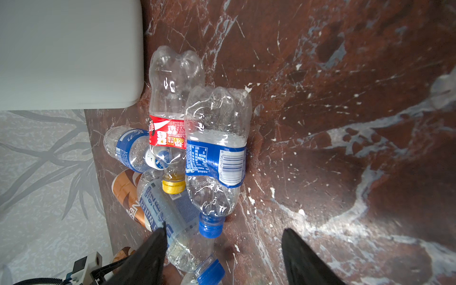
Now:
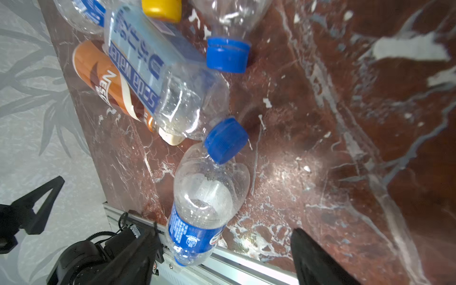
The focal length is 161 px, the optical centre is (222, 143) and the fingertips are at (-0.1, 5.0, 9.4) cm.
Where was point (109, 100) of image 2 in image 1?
[135, 220]
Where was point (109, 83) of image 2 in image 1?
[136, 210]
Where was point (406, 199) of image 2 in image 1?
out of view
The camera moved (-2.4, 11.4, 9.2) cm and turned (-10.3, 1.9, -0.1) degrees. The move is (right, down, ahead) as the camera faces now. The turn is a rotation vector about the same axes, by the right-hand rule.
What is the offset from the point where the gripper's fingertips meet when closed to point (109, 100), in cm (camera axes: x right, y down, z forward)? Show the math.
Match in image 1: (135, 220)
Lens distortion: small, but non-square pixels can throw off triangulation
Depth ≈ 18.3 cm
Right of the camera ≈ -12.8 cm
Down from the camera ≈ -4.7 cm
Offset = (right, down, depth) - fingertips = (-12.8, -4.7, 18.3) - (-0.1, 5.0, 9.4) = (-12.7, -9.7, 8.9) cm
Would closing now pinch that exact spot? no
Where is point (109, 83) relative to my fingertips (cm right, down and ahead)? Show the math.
Match in image 1: (136, 210)
Lens distortion: small, but non-square pixels can throw off triangulation
Depth ≈ 17.5 cm
Right of the camera ≈ -12.3 cm
Down from the camera ≈ -6.1 cm
Offset = (right, down, depth) - fingertips = (-12.3, -6.1, 17.5) - (-0.1, 5.0, 9.4) = (-12.2, -11.1, 8.1) cm
Would closing now pinch that exact spot? no
